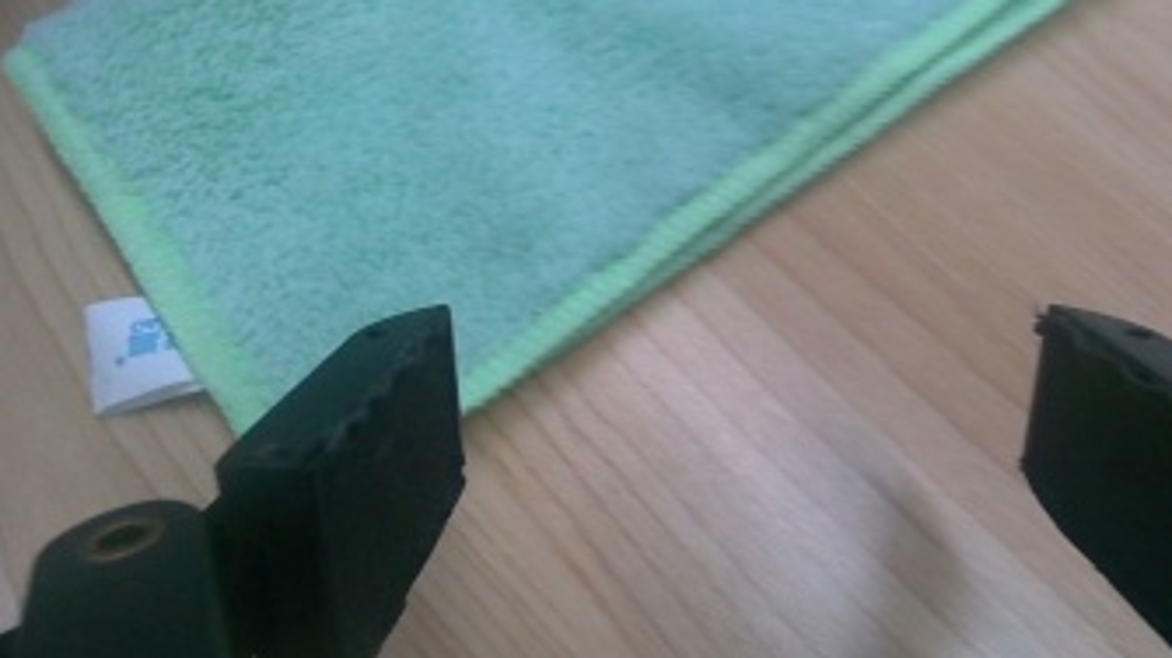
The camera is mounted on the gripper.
Of the small white tag at (141, 372) and the towel at (474, 99), nearest the camera position is the small white tag.
The width across the small white tag at (141, 372) works out to 0.6 inches.
